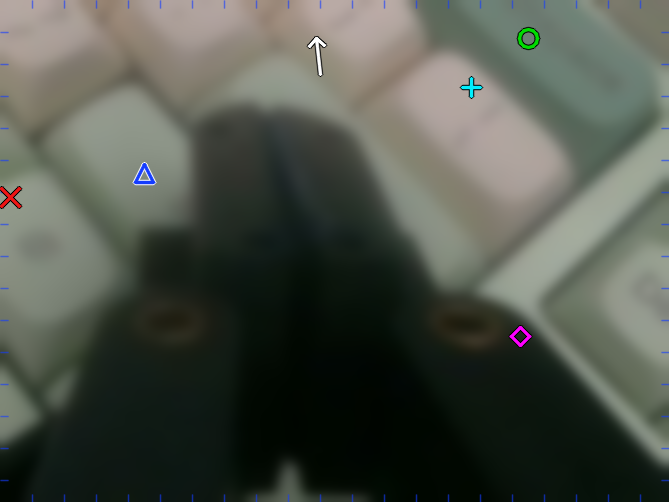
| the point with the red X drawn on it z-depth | 10.1 cm |
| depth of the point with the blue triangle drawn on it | 10.7 cm |
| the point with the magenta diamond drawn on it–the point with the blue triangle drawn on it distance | 5.2 cm |
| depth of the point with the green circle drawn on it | 12.9 cm |
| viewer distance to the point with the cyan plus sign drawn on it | 12.4 cm |
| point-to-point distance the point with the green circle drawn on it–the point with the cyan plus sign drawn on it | 1.2 cm |
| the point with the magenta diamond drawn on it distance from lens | 7.5 cm |
